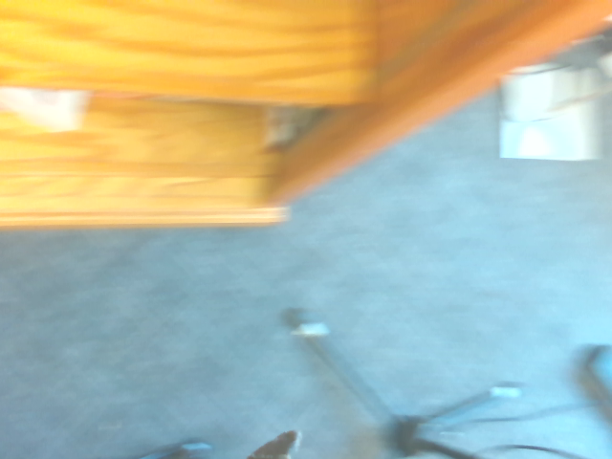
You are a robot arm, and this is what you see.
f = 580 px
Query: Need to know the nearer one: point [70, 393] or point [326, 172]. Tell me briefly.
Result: Point [326, 172] is nearer the lens.
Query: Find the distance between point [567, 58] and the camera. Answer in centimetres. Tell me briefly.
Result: 147.3 centimetres, roughly.
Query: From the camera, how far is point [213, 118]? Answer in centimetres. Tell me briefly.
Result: About 101.8 centimetres.
